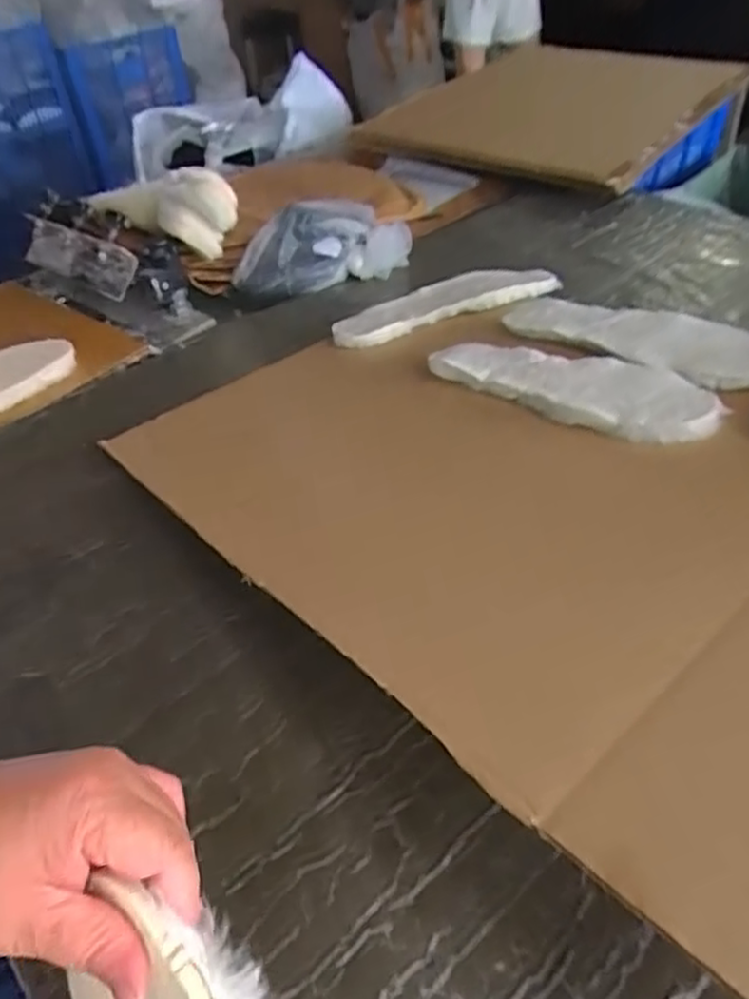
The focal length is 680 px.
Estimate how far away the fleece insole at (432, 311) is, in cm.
84.4
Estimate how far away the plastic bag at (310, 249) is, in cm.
96.5
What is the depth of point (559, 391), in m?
0.626
